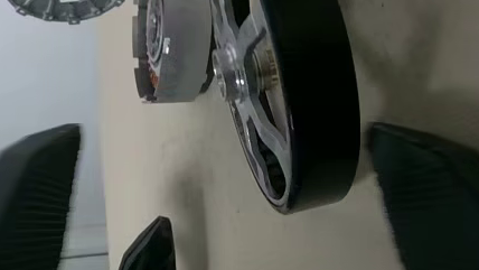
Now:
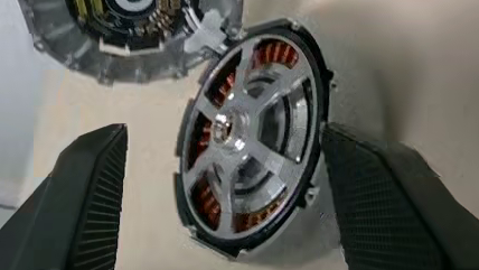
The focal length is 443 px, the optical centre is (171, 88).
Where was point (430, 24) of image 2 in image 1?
out of view
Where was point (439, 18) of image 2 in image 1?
out of view
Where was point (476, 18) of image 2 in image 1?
out of view
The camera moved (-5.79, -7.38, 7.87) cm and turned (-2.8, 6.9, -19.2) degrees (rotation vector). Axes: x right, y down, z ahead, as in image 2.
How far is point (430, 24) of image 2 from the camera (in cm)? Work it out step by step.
In image 1: out of view, so can't triangulate
Depth ≈ 14.4 cm
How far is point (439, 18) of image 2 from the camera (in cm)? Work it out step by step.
In image 1: out of view, so can't triangulate
Depth ≈ 14.3 cm
